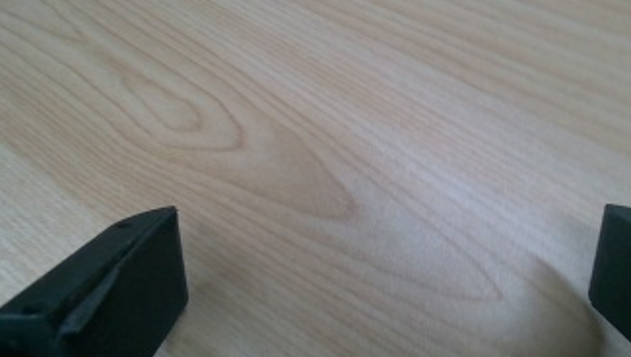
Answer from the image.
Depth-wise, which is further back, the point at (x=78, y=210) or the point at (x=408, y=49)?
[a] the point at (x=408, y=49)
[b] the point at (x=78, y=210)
a
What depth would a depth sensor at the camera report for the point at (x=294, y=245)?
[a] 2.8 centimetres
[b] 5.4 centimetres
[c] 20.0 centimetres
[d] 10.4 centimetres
d
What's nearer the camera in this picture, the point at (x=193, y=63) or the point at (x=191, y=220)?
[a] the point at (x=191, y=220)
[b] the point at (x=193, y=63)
a
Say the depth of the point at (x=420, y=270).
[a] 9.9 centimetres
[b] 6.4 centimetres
a
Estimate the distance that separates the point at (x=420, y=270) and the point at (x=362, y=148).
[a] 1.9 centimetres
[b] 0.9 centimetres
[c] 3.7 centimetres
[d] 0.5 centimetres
c
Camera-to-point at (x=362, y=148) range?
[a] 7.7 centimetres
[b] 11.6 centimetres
b
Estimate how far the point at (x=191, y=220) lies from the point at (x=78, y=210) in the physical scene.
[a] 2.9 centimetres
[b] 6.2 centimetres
a
